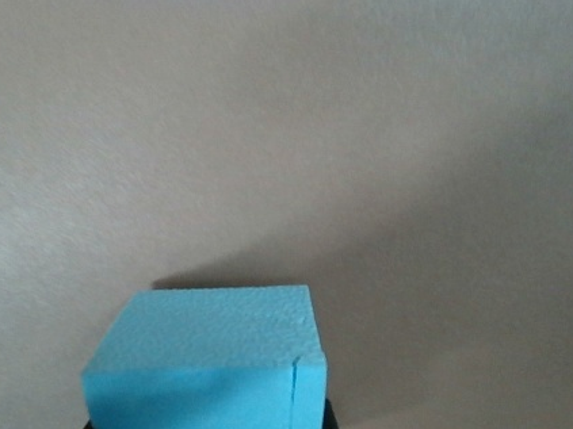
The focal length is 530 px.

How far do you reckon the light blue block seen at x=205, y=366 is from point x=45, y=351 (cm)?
9.8
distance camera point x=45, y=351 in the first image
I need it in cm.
18.8
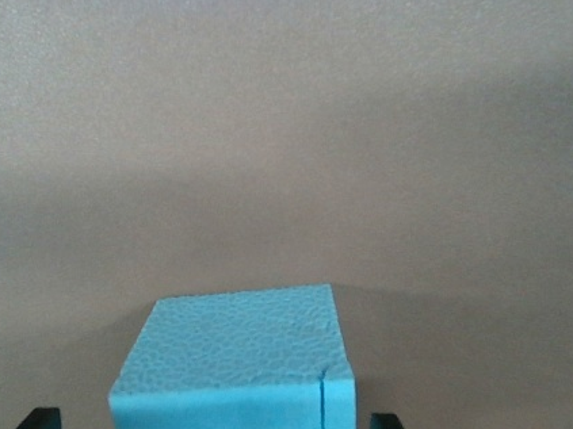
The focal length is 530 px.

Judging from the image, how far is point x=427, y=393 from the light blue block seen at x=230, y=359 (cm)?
8.6
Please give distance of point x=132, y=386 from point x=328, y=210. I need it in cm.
8.1
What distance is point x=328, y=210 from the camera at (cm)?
16.9
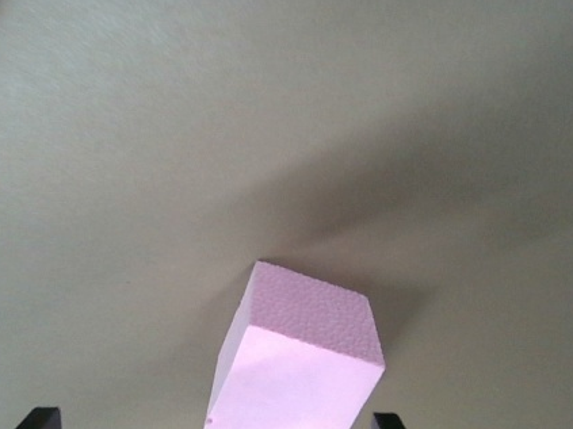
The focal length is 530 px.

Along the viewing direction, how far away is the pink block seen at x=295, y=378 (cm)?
21.8
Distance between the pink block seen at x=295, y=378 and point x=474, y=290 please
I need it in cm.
10.8
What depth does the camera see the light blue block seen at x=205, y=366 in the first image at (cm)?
12.2
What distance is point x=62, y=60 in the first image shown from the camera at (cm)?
17.1
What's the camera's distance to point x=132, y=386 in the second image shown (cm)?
12.2
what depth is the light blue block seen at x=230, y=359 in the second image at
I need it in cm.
13.3
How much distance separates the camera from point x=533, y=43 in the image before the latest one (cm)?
15.7
